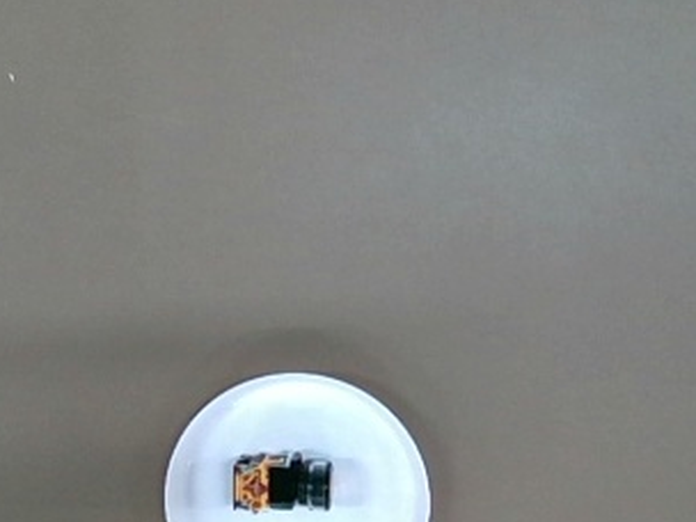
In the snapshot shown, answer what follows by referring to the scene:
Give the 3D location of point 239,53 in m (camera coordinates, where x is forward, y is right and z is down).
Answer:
(0.601, -0.072, -0.135)

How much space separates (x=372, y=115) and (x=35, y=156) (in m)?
0.229

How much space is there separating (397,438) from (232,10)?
0.306 metres

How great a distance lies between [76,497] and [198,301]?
0.556 feet

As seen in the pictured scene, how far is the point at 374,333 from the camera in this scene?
609mm

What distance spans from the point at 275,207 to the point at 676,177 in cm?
26.7

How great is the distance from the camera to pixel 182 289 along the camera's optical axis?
61.1 centimetres

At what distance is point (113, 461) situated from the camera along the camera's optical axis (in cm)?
61.9

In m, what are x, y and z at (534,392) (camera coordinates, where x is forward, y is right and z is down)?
(0.608, 0.129, 0.092)

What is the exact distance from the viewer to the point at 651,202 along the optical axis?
59.8 cm

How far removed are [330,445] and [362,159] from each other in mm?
197

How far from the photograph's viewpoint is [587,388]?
606 millimetres

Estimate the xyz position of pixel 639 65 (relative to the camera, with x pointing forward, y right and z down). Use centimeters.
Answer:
(59.4, 19.0, -12.6)

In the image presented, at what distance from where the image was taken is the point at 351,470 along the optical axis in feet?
2.003

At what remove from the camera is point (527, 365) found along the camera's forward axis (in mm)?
607

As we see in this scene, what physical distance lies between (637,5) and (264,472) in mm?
392

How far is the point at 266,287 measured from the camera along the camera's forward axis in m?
0.609

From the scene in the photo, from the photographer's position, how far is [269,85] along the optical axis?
601 mm
